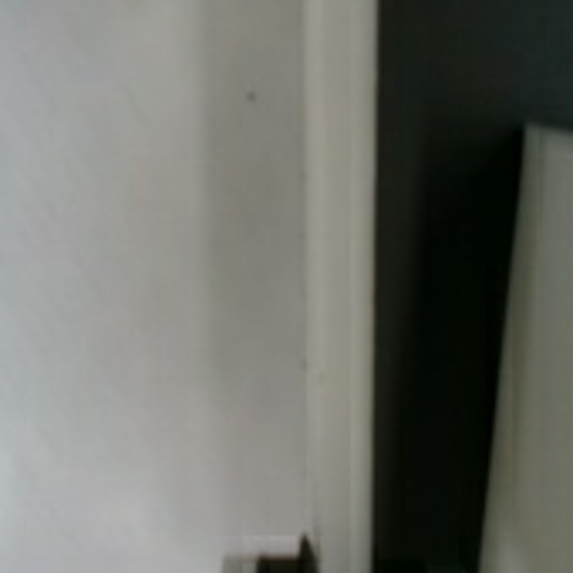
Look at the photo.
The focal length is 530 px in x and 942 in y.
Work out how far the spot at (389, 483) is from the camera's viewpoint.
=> 10.0 centimeters.
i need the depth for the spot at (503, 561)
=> 9.6 centimeters.
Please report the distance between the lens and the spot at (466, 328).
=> 9.6 centimeters.
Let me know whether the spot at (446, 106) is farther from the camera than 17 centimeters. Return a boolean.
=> False
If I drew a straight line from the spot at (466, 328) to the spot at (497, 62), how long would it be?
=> 2.7 centimeters.
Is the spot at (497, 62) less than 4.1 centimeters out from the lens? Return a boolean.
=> False
